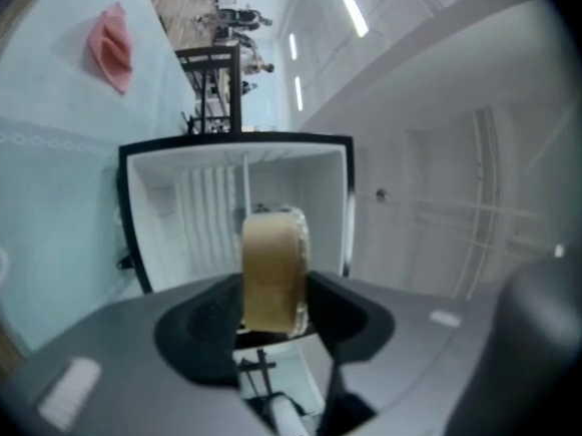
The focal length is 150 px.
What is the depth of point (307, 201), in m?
0.438
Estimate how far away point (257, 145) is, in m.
0.244
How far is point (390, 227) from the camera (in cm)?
199.6
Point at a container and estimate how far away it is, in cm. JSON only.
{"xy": [272, 269], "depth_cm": 9.7}
